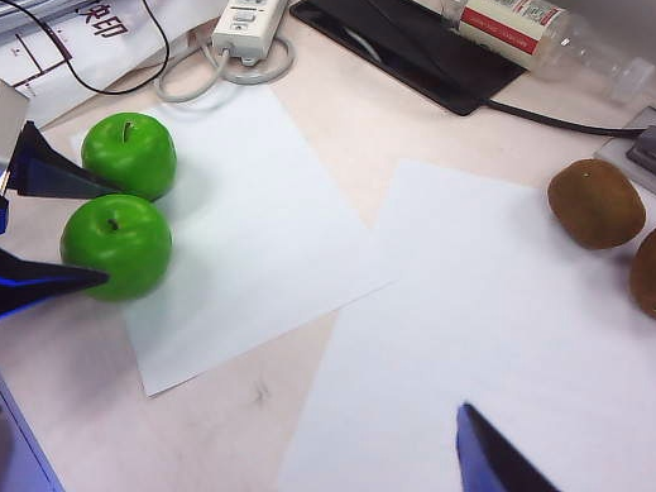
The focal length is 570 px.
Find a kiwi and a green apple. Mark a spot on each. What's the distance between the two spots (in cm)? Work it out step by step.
Kiwi: pixel (594, 200), depth: about 43.1 cm
Green apple: pixel (116, 235), depth: about 42.0 cm
Offset in the image plane: about 35.4 cm
Depth offset = 43.1 - 42.0 = 1.1 cm
Distance = sqrt(offset in the image plane^2 + depth offset^2) = sqrt(35.4^2 + 1.1^2) = 35.4 cm
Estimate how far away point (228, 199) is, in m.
0.523
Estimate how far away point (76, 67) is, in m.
0.617
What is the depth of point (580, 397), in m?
0.388
